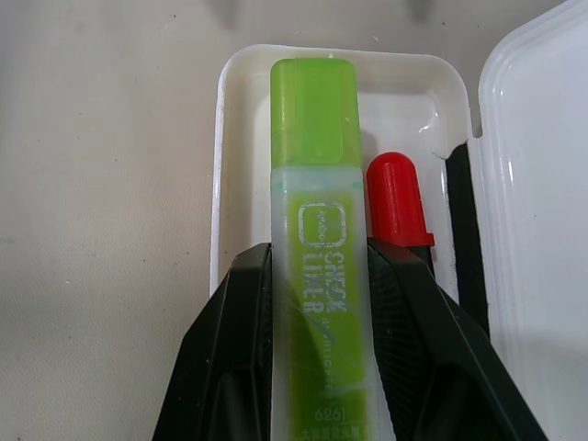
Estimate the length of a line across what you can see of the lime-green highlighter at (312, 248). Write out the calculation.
Physical size ≈ 2.2 cm
Edge pixels: (273, 249), (366, 248)
Size in pixels = √((366 − 273)² + (249 − 248)²) = 93 px
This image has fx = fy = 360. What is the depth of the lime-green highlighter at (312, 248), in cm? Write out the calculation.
Depth = focal length × physical size ÷ size in pixels = 360 × 2.2 ÷ 93 = 8.5 cm
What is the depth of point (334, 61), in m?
0.104
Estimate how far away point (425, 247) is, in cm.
11.5
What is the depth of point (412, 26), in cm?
15.0
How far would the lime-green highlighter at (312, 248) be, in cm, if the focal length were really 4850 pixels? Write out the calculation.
Depth = focal length × physical size ÷ size in pixels = 4850 × 2.2 ÷ 93 = 114.7 cm
